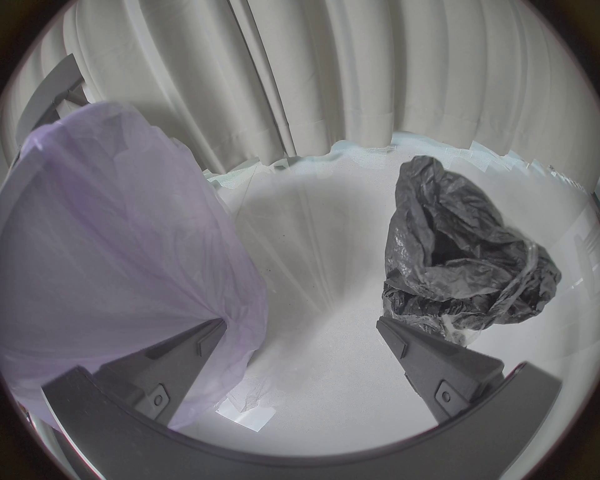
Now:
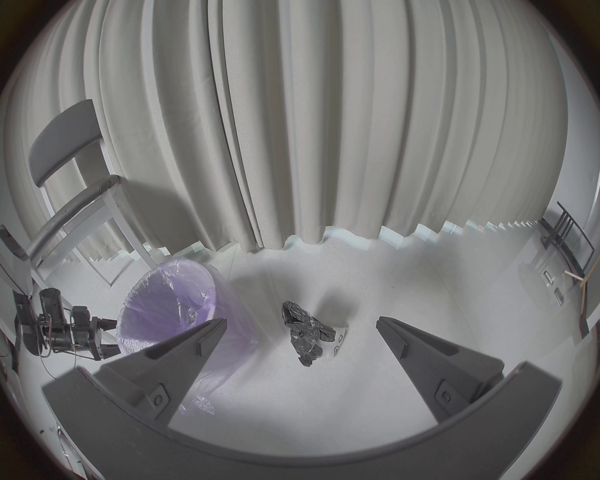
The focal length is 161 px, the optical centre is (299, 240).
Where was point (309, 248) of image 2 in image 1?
[369, 157]
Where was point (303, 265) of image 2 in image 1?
[365, 178]
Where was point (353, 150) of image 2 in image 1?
out of view
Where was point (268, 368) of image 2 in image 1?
[308, 377]
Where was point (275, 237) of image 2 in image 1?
[316, 130]
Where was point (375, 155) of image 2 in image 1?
out of view
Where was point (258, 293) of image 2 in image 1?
[289, 224]
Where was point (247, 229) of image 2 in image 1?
[267, 122]
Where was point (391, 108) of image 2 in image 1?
out of view
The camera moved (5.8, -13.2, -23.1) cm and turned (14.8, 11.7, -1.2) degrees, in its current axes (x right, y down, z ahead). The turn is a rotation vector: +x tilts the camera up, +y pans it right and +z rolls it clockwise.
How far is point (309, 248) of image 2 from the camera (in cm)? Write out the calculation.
In image 1: (369, 157)
Lens distortion: too large to triangulate
Depth ≈ 65.4 cm
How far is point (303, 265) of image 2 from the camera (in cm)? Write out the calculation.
In image 1: (365, 178)
Lens distortion: too large to triangulate
Depth ≈ 58.9 cm
